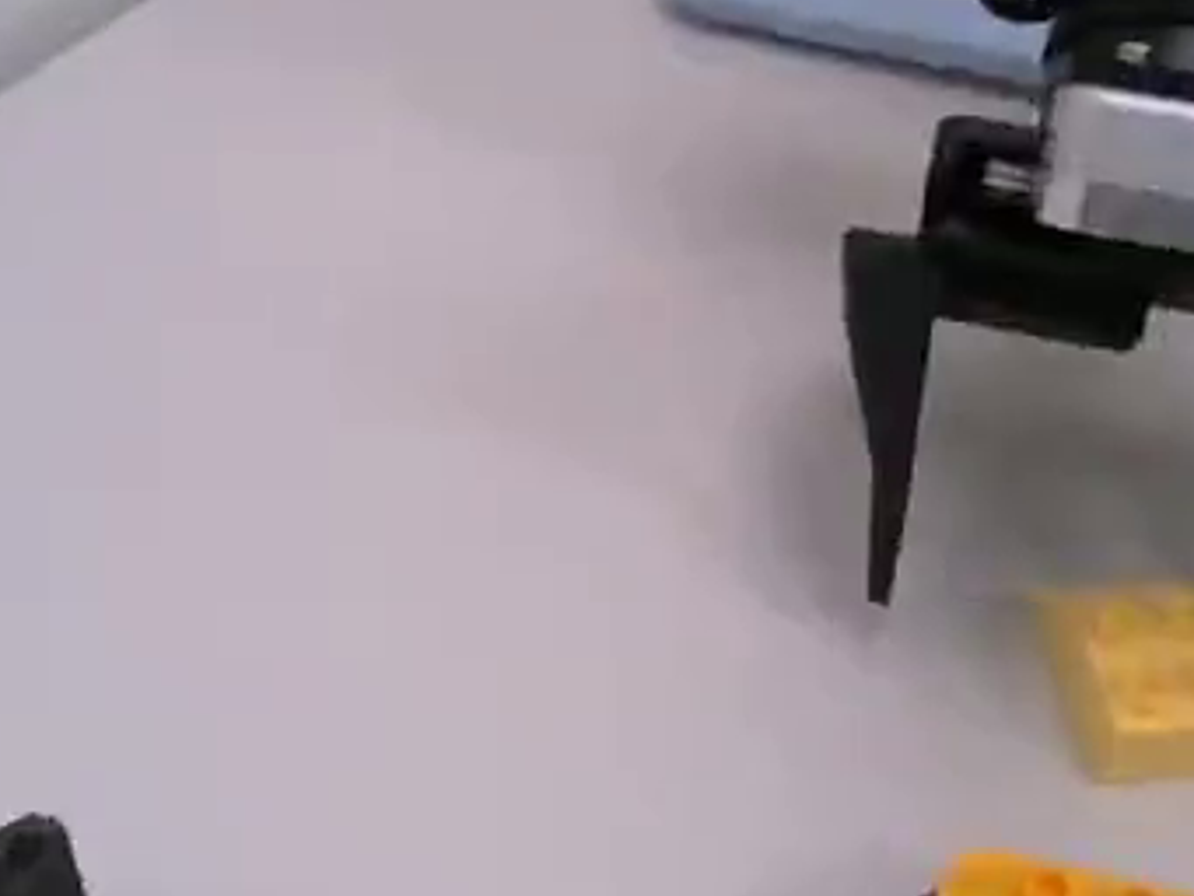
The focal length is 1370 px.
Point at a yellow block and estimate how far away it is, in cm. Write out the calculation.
Location: (1160, 701)
Edge pixels: (1141, 584), (1164, 775)
Apparent size = √((1164 - 1141)² + (775 - 584)²) = 192 px
Real size ≈ 4.2 cm
Distance = focal length · real size / apparent size = 1370 · 4.2 / 192 = 30.0 cm
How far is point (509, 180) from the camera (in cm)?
44.2
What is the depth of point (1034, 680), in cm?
30.7
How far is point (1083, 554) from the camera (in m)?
0.336
